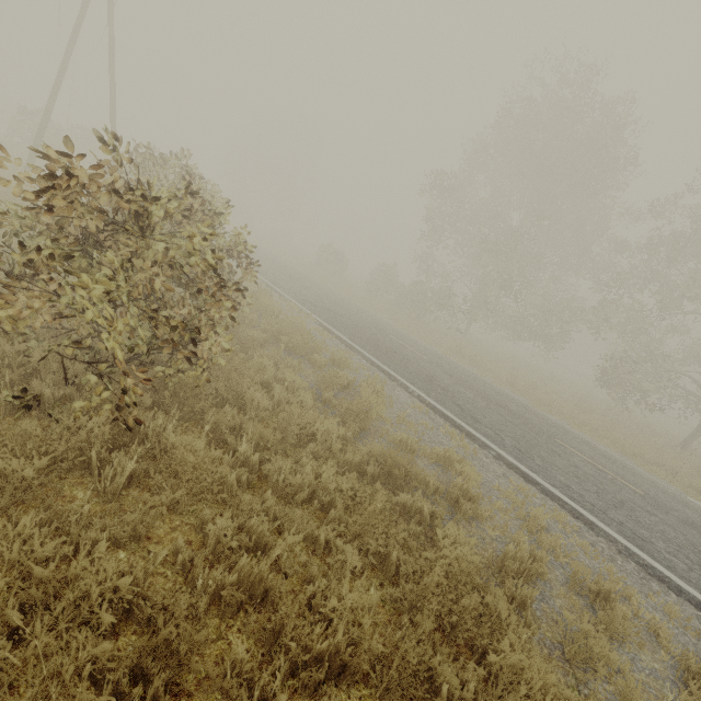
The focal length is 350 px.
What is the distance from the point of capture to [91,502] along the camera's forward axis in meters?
3.13

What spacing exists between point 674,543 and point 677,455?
43.3 feet

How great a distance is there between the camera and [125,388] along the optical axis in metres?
3.55

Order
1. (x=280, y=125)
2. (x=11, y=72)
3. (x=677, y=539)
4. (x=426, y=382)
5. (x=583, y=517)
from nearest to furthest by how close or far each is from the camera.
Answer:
(x=583, y=517) < (x=677, y=539) < (x=426, y=382) < (x=280, y=125) < (x=11, y=72)

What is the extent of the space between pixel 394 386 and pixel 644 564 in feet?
19.4

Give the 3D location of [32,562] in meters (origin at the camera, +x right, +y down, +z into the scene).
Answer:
(-2.13, 1.42, 2.35)

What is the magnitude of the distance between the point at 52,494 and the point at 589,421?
17878mm

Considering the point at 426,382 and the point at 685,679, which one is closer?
the point at 685,679

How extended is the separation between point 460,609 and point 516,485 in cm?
421

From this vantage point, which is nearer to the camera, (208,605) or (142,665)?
(142,665)

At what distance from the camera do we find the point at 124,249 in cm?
341

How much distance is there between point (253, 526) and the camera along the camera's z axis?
137 inches

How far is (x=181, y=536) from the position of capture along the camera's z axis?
130 inches

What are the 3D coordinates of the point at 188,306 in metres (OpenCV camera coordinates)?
(-2.15, -0.59, 4.66)

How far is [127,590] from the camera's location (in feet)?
8.08

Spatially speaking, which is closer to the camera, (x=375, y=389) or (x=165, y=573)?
(x=165, y=573)

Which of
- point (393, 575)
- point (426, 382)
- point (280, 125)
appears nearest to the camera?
point (393, 575)

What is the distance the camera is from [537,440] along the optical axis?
944 centimetres

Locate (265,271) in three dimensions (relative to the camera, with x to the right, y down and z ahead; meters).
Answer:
(-4.49, -4.20, 18.53)

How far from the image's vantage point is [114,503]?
11.0ft

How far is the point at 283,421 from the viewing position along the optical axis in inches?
205
